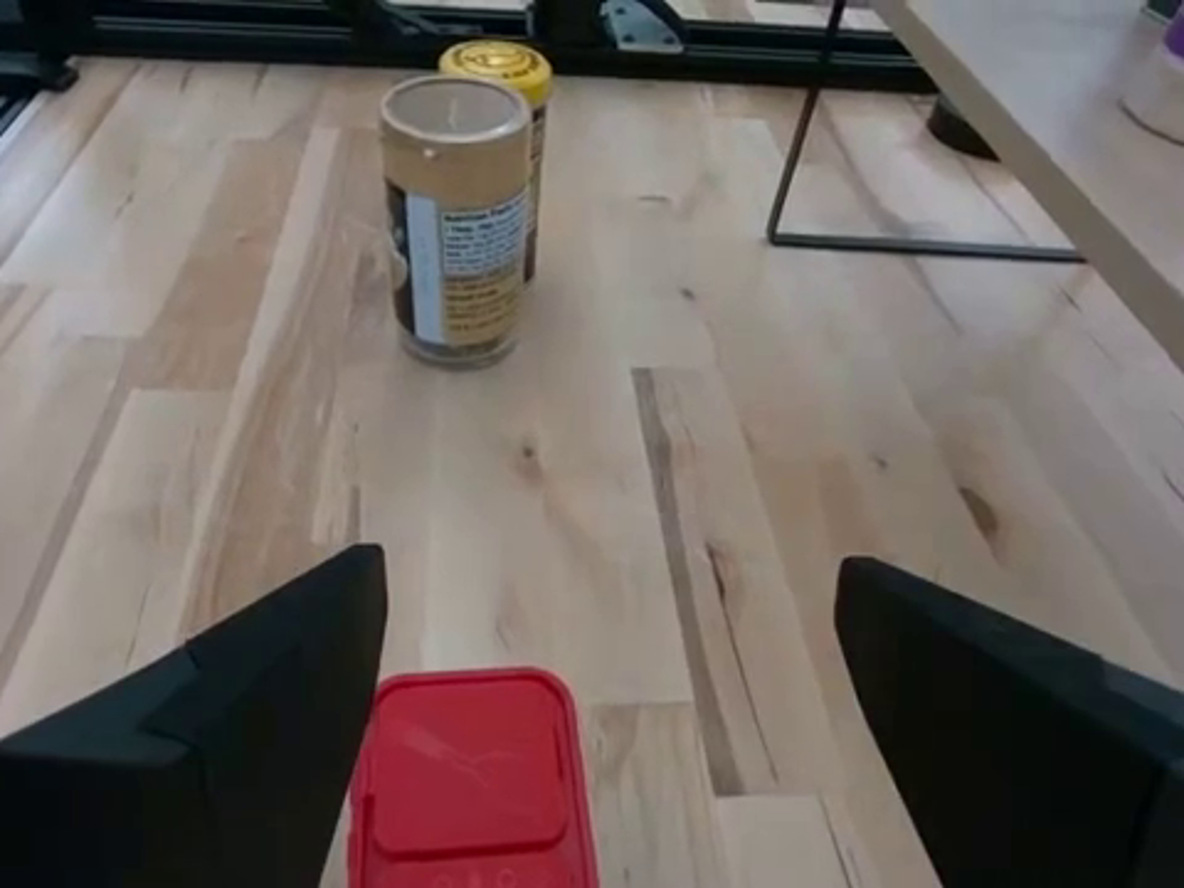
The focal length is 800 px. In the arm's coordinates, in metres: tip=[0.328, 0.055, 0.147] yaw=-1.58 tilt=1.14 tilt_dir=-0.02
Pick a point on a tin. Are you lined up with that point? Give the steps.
Tin: pixel (467, 778)
Spot straight below the gripper: (578, 802)
Offset right in the picture ~ -0.023 m
Offset up in the picture ~ 0.004 m
Picture right, in the arm's axes = (cos(yaw), sin(yaw)) = (cos(-1.58), sin(-1.58)) = (-0.009, -1.000)
Picture up, in the arm's axes = (-sin(yaw), cos(yaw)) = (1.000, -0.009)
Move = offset right * picture right + offset up * picture up = -0.023 * (-0.009, -1.000) + 0.004 * (1.000, -0.009) = (0.004, 0.023) m
Goal = tip + move = (0.328, 0.055) + (0.004, 0.023) = (0.332, 0.078) m
Distance to move = sqrt(0.004**2 + 0.023**2) = 0.023 m
Lined up (within 0.02 m)? 0.023 >= 0.02, so no
